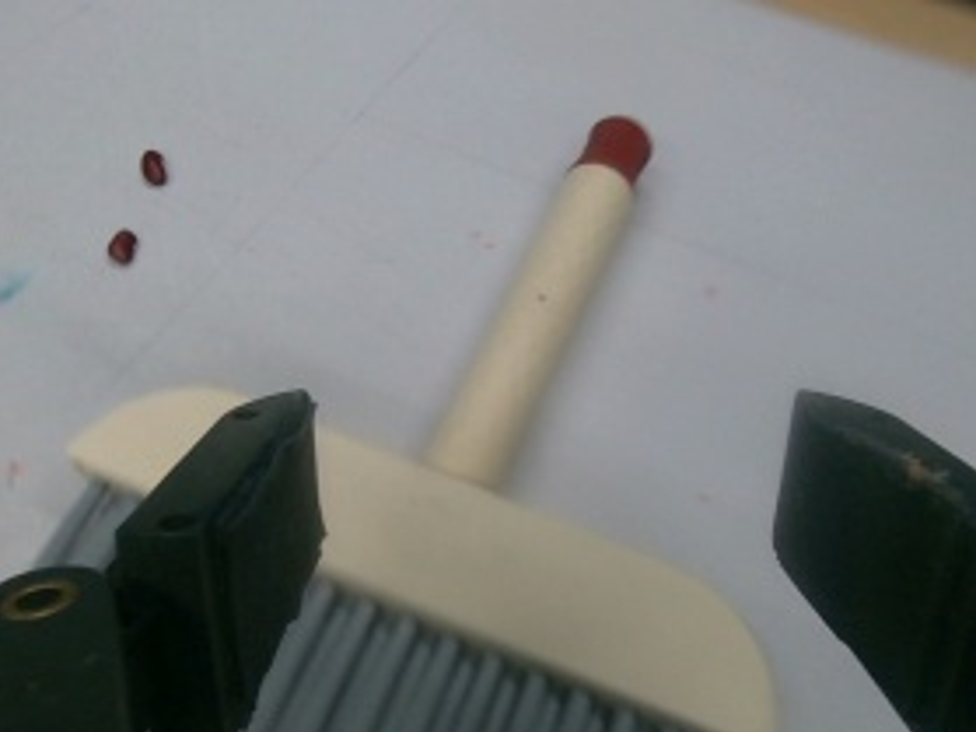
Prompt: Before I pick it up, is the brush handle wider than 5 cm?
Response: No

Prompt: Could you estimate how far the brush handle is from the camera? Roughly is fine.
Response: Approx. 20 cm

